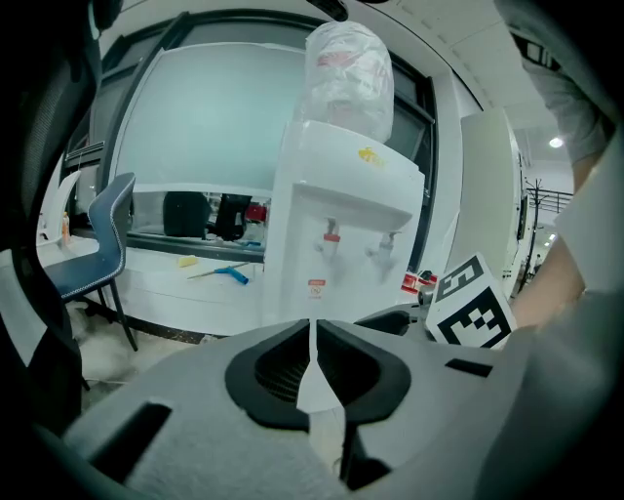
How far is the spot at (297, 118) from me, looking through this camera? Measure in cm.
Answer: 26.6 cm
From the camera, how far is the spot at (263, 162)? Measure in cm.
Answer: 78.4 cm
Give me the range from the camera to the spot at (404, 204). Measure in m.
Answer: 0.248 m
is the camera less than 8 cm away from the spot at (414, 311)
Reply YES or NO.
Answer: NO
